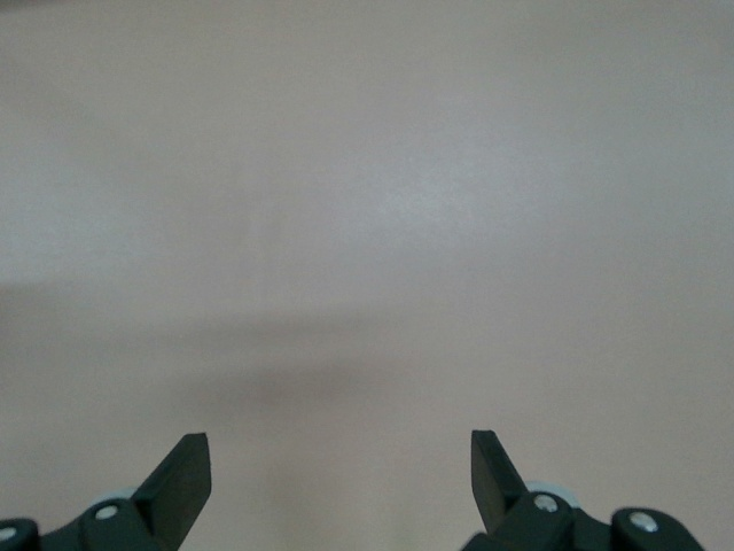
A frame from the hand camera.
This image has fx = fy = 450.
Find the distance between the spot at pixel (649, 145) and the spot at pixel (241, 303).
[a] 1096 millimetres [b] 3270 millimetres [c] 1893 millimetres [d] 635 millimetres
[d]
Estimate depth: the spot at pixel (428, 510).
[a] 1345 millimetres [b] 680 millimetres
[b]
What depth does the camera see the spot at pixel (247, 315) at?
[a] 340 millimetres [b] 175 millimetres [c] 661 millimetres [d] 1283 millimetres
[c]
